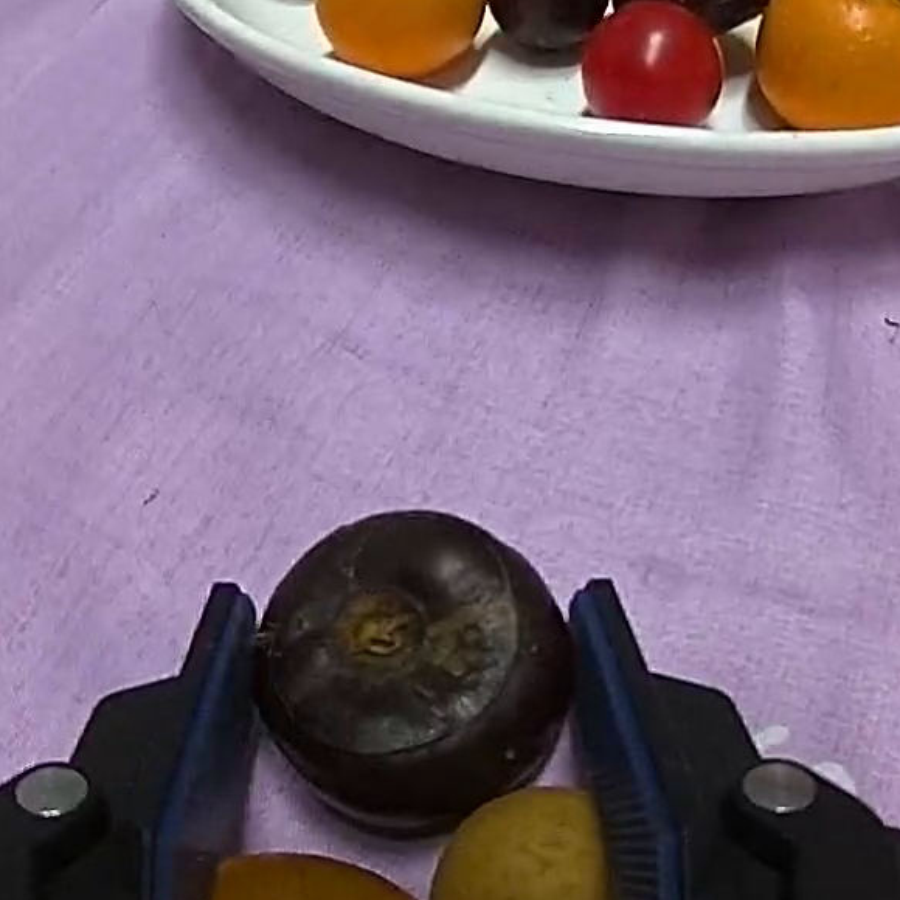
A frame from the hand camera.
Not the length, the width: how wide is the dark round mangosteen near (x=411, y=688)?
38 millimetres
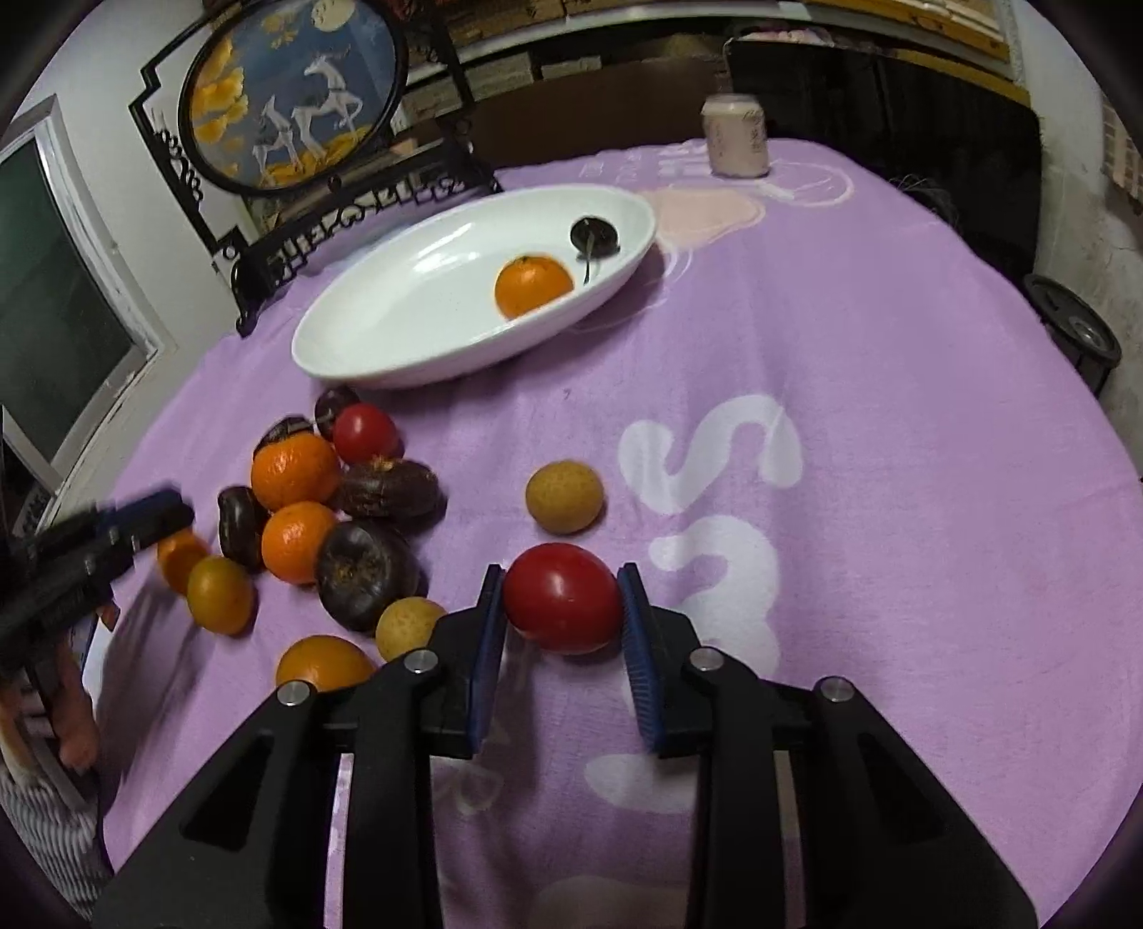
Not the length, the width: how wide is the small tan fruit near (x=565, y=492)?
25 millimetres
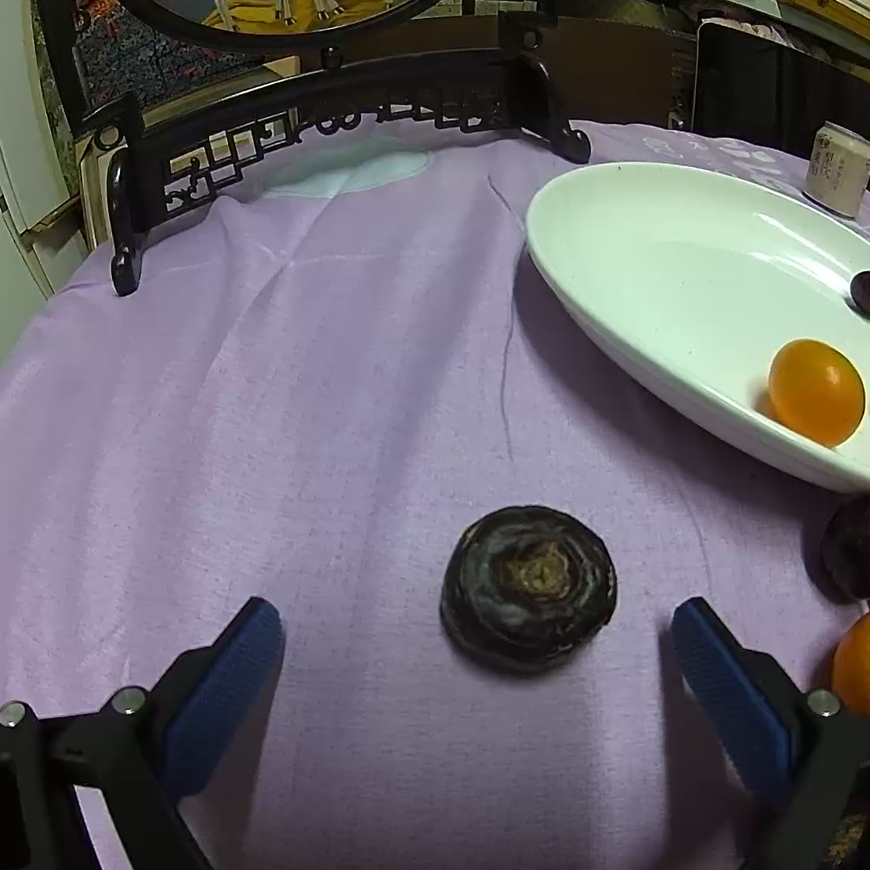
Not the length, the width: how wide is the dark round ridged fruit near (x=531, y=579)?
38 millimetres
